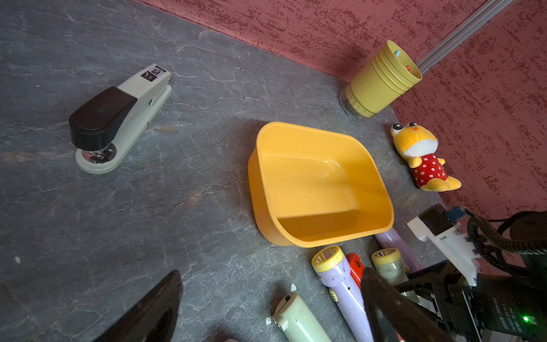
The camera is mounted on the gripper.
How much do I need to move up or down, in my own frame, to center the gripper on the stapler at (109, 122)? Shift 1.7 inches up to line up.
Left or right of the claw is the stapler at (109, 122)? I'm going with left.
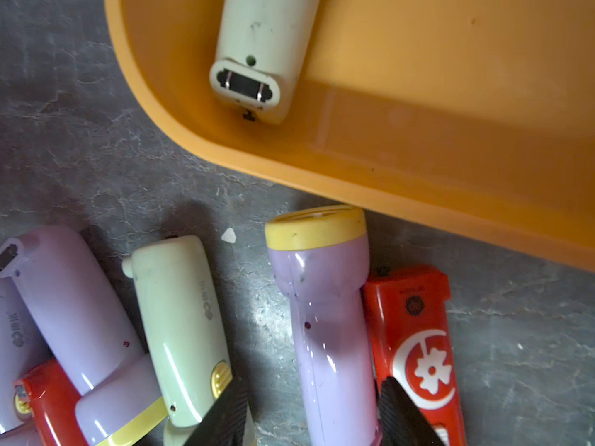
How much do I need to move up or down, in my own frame, to center the gripper on the orange tray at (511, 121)? Shift 3.0 inches up to line up.
Left or right of the claw is the orange tray? I'm going with right.
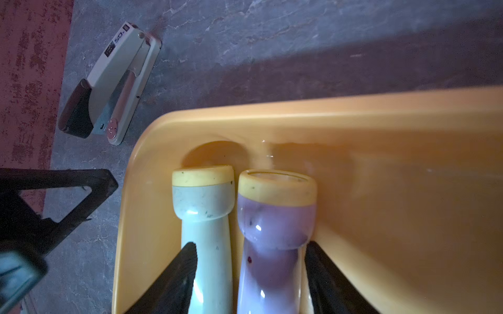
How much do I need to move up or down, in my own frame, to center the gripper on the orange-yellow tray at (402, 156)? Shift 1.8 inches up to line up.
Left or right of the claw is the stapler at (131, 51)? I'm going with left.
